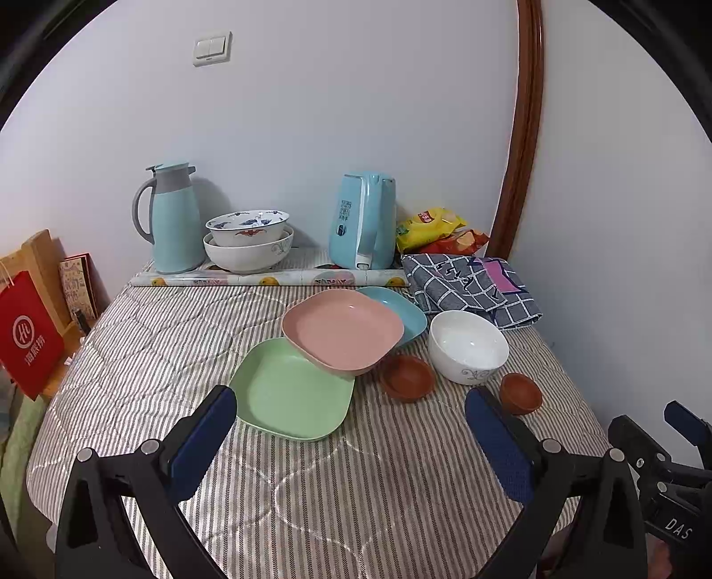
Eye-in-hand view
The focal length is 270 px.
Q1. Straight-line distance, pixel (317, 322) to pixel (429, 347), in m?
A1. 0.158

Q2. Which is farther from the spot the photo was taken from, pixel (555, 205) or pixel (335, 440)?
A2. pixel (555, 205)

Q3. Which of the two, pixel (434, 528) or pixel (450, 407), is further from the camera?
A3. pixel (450, 407)

